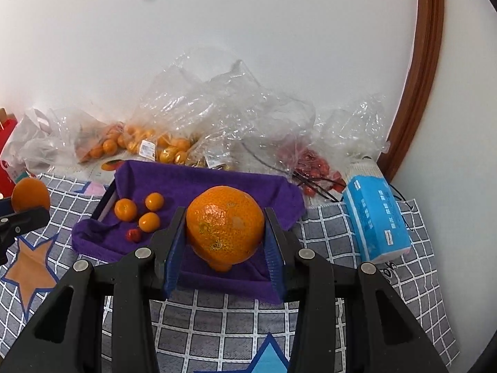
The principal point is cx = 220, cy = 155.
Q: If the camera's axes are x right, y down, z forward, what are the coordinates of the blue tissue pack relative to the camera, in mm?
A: [239, 82, 277]
